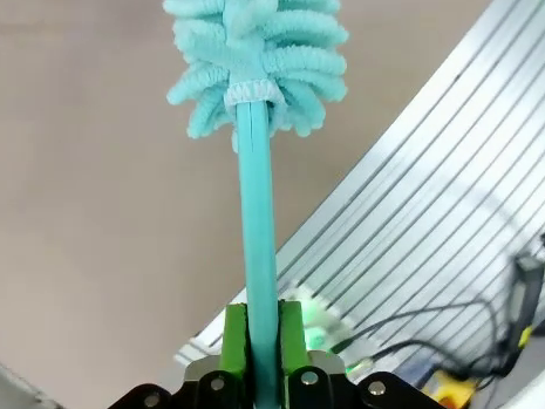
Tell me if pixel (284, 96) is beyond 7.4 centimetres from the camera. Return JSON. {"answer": true}
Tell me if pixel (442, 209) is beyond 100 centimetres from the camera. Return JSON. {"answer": false}
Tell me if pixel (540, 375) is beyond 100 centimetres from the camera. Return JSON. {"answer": false}
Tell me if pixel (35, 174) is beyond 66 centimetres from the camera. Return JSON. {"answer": false}
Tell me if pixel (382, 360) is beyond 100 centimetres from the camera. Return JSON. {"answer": false}
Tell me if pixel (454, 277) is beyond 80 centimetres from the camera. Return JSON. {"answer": false}
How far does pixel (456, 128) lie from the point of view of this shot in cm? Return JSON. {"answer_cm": 52.9}
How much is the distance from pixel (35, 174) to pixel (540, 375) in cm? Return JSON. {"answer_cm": 76.8}
